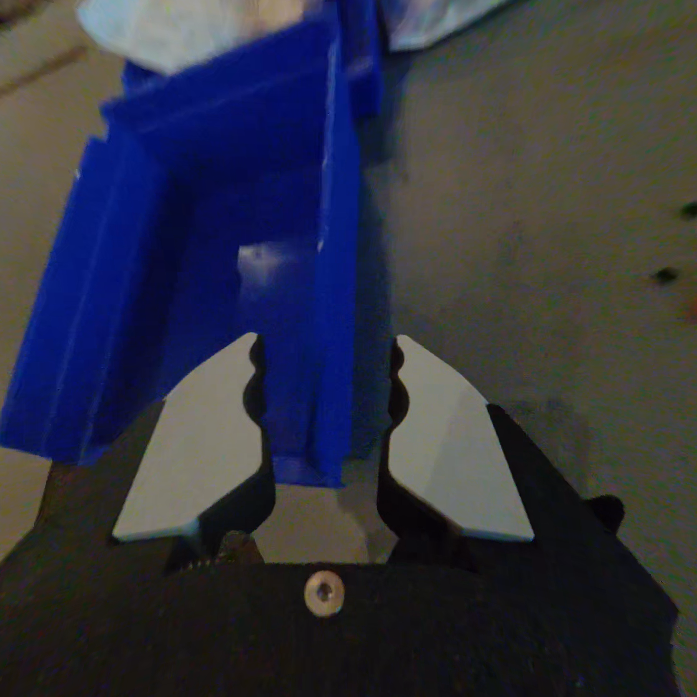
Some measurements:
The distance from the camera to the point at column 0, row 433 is 0.194 m.
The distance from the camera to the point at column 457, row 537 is 0.061 m.
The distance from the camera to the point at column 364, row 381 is 0.245 m.
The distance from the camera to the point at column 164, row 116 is 0.282 m.
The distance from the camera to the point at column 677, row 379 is 0.194 m.
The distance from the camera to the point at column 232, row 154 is 0.314 m.
